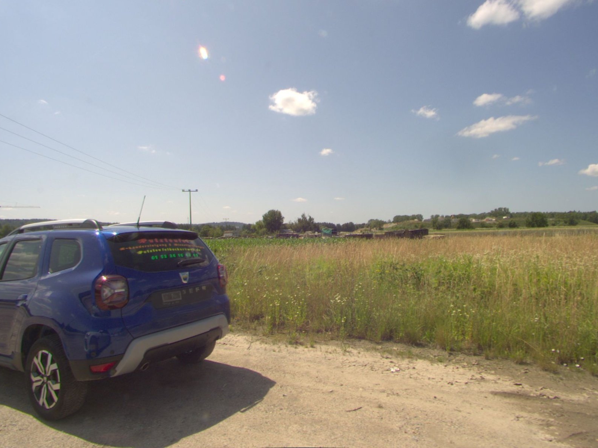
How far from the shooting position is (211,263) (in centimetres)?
389

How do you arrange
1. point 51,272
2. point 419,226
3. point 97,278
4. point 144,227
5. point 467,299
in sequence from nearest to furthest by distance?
point 97,278 < point 51,272 < point 144,227 < point 467,299 < point 419,226

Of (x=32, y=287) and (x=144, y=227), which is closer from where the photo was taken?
(x=32, y=287)

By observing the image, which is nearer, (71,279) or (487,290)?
(71,279)

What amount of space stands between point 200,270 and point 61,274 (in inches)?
46.5

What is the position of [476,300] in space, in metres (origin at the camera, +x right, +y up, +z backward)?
(2.91, -1.20, -5.97)

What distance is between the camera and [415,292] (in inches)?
254

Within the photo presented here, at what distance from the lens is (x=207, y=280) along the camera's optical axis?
3.74m

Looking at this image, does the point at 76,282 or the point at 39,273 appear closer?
the point at 76,282

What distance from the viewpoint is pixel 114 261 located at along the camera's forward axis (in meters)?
3.04

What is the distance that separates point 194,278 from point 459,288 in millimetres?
4344

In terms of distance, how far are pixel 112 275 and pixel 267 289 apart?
4.21 metres

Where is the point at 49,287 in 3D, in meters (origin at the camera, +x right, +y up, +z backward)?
(-2.14, -0.53, -3.15)

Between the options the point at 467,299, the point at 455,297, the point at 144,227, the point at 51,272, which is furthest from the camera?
the point at 467,299

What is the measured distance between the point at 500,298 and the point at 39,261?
227 inches

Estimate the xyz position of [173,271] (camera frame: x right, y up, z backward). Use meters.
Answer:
(-1.16, -0.43, -3.38)

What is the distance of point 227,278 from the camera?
4230 mm

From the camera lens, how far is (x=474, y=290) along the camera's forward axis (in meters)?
5.67

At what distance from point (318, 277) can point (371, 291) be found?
132cm

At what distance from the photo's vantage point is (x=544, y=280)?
5.89 meters

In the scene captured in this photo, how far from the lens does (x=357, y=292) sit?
622 centimetres

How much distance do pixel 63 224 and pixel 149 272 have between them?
1.25m

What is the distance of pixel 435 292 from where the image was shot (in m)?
6.06
